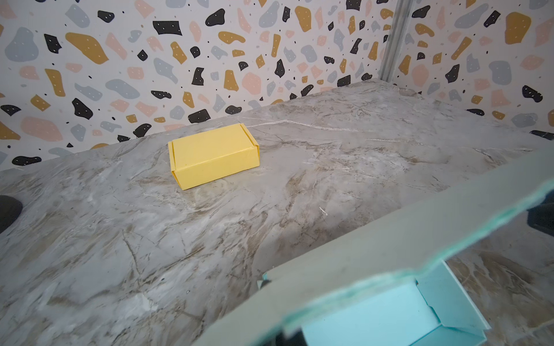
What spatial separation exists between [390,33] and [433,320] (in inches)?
30.63

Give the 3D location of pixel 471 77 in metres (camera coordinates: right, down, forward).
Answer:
(0.529, -0.261, 0.521)

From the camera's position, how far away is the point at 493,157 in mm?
359

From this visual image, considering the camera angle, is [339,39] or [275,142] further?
[339,39]

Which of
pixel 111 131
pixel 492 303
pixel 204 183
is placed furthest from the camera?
pixel 111 131

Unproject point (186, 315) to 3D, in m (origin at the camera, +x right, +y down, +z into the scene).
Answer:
(-0.094, 0.136, 0.212)

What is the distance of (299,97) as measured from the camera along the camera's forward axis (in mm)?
647

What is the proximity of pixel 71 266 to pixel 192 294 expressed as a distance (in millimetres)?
180

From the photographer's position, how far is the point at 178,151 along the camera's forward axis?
13.97 inches

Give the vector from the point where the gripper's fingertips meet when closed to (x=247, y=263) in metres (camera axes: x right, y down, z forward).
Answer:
(-0.033, 0.046, 0.153)

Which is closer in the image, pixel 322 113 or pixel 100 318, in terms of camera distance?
pixel 100 318

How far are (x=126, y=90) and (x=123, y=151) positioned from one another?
137mm

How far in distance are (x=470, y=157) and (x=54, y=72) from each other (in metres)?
0.828

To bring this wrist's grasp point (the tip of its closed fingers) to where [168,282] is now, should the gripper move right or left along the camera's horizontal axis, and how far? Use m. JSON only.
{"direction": "left", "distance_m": 0.127}

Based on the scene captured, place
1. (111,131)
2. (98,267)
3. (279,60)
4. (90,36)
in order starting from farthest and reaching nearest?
1. (279,60)
2. (111,131)
3. (90,36)
4. (98,267)

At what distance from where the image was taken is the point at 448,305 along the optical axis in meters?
0.170

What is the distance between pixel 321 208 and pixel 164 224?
24.3 centimetres

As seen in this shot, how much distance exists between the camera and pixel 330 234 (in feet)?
0.882

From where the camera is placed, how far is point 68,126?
0.450 meters

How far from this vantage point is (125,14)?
39.3cm

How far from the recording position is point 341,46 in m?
0.608

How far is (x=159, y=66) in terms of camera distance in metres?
0.459

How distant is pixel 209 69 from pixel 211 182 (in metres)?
0.313

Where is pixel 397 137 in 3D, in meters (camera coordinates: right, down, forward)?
(0.271, -0.091, 0.425)

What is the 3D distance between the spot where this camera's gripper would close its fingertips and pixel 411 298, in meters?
0.179

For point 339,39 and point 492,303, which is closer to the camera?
point 492,303

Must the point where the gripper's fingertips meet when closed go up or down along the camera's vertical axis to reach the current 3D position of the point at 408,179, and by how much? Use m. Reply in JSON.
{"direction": "up", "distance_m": 0.055}
